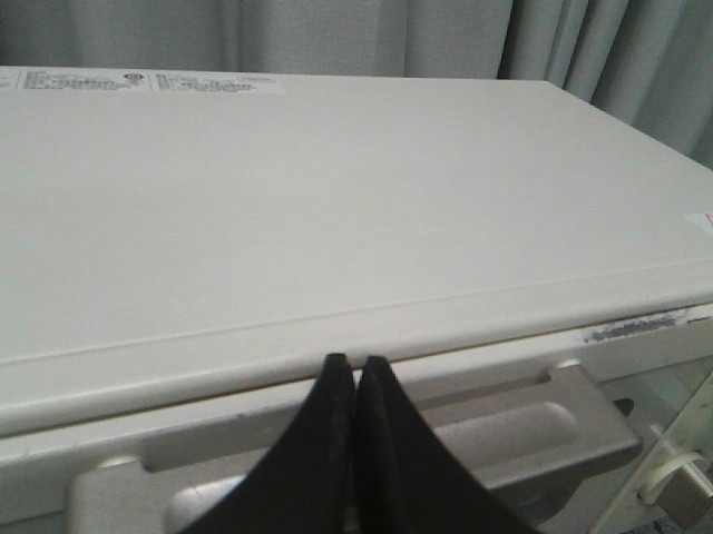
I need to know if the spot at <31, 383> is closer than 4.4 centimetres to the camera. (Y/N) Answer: N.
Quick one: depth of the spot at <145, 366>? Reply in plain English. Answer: The distance between the camera and the spot at <145, 366> comes out to 10.8 centimetres.
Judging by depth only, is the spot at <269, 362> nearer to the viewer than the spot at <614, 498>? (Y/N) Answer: Y.
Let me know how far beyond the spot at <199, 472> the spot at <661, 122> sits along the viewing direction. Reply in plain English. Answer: With the spot at <199, 472> set to zero depth, the spot at <661, 122> sits at 50.1 centimetres.
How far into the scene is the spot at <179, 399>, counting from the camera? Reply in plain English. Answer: The spot at <179, 399> has a depth from the camera of 10.9 centimetres.
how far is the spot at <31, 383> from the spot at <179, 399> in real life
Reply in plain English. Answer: The Euclidean distance from the spot at <179, 399> to the spot at <31, 383> measures 2.6 centimetres.
